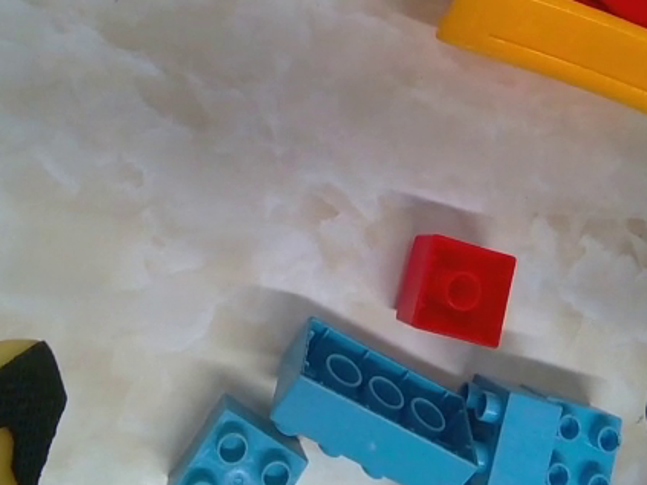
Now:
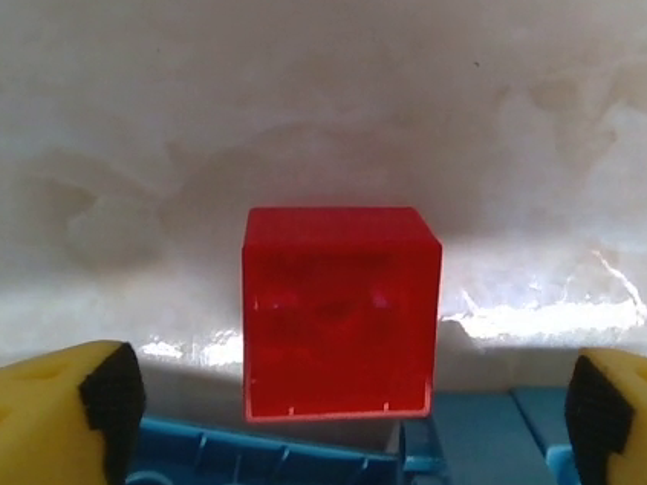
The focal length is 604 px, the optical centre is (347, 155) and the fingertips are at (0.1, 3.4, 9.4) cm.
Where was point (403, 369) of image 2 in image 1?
[488, 324]
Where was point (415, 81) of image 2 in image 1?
[497, 198]
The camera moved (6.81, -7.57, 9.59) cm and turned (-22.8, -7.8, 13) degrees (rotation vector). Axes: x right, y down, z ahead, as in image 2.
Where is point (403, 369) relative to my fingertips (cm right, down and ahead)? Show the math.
Match in image 1: (488, 324)
Lens distortion: small
Corrected for the turn = (488, 324) rotated by (22.8, 7.8, -13) degrees = (583, 36)
Disparity in y = 36 − 369 = -333 px
Pixels from centre = 36 − 155 = -119 px
Depth = (focal length × move down − pixels from centre × move ahead) ÷ disparity = (604 × (-7.57) − (-119) × 9.59) ÷ (-333) = (-4572.28 − (-1141.21)) ÷ (-333) = -3431.07 ÷ (-333) = 10.3 cm
Right of the camera = (x − centre x) × depth ÷ focal length = (403 − 347) × 10.3 ÷ 604 = 1.0 cm
Down from the camera = (y − centre y) × depth ÷ focal length = (369 − 155) × 10.3 ÷ 604 = 3.6 cm
Offset = (right, down, depth) − fingertips = (1.0, 3.6, 10.3) − (0.1, 3.4, 9.4) = (0.9, 0.2, 0.9) cm
Is that point where the fingertips would close? maybe
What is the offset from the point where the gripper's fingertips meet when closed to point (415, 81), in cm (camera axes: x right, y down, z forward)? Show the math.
Match in image 1: (497, 198)
Lens distortion: small
Corrected for the turn = (497, 198) rotated by (22.8, 7.8, -13) degrees = (579, -102)
Disparity in y = -102 − 81 = -183 px
Pixels from centre = -102 − 155 = -257 px
Depth = (focal length × move down − pixels from centre × move ahead) ÷ disparity = (604 × (-7.57) − (-257) × 9.59) ÷ (-183) = (-4572.28 − (-2464.63)) ÷ (-183) = -2107.65 ÷ (-183) = 11.5 cm
Right of the camera = (x − centre x) × depth ÷ focal length = (415 − 347) × 11.5 ÷ 604 = 1.3 cm
Down from the camera = (y − centre y) × depth ÷ focal length = (81 − 155) × 11.5 ÷ 604 = -1.4 cm
Offset = (right, down, depth) − fingertips = (1.3, -1.4, 11.5) − (0.1, 3.4, 9.4) = (1.2, -4.8, 2.1) cm
Is that point where the fingertips would close? no
